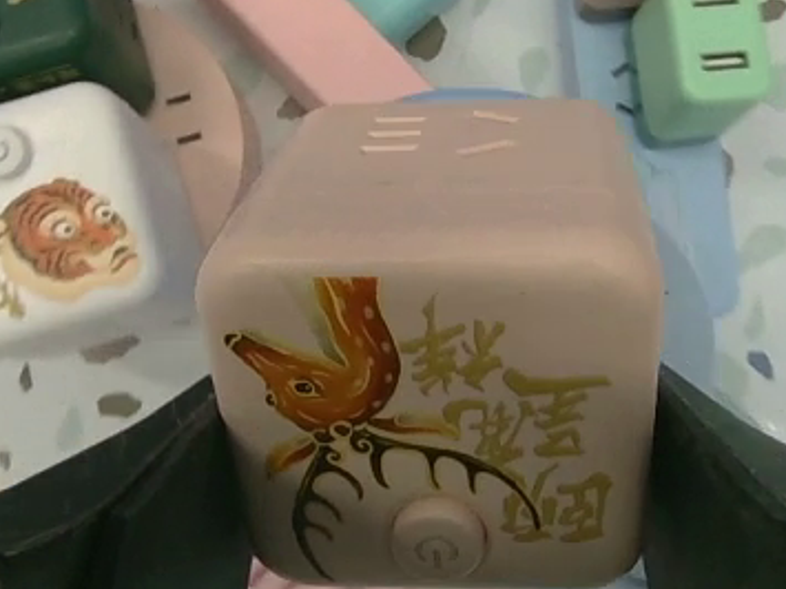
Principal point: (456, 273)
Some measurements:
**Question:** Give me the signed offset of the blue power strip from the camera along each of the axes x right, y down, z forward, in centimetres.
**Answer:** (7.0, -1.5, 27.2)

